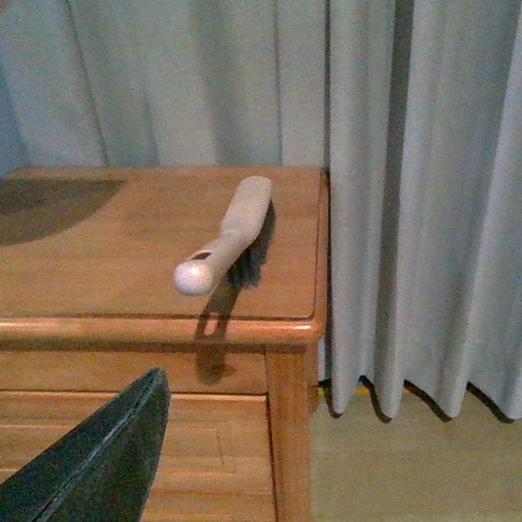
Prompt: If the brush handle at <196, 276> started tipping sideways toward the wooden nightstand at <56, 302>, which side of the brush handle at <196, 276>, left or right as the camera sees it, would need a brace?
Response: left

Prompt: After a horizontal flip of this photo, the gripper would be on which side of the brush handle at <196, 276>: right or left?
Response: left

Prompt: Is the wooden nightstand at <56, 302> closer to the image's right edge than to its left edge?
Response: no

